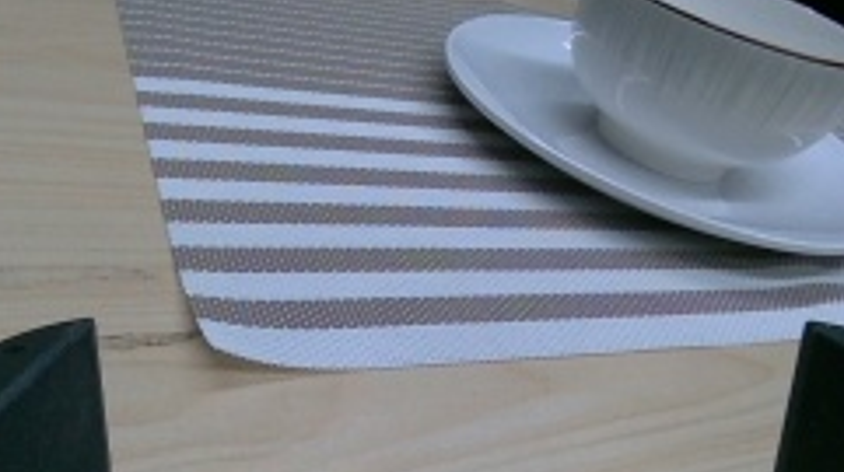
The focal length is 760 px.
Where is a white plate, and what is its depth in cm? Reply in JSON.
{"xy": [810, 204], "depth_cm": 31.0}
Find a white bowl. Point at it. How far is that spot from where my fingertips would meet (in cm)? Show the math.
Where the fingertips would meet: pixel (443, 344), depth ~ 11.2 cm
White bowl: pixel (723, 75), depth ~ 25.4 cm
Forward = object depth - fingertip depth = 25.4 - 11.2 = 14.2 cm
Right of the fingertips ~ 10.8 cm
Down from the fingertips ~ -8.2 cm
Straight-line distance = sqrt(forward**2 + right**2 + down**2) = sqrt(14.2**2 + 10.8**2 + (-8.2)**2) = 19.6 cm
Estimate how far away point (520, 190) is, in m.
0.277
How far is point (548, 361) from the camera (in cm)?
20.3
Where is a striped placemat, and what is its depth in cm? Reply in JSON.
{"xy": [386, 242], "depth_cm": 22.8}
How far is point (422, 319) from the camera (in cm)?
20.3
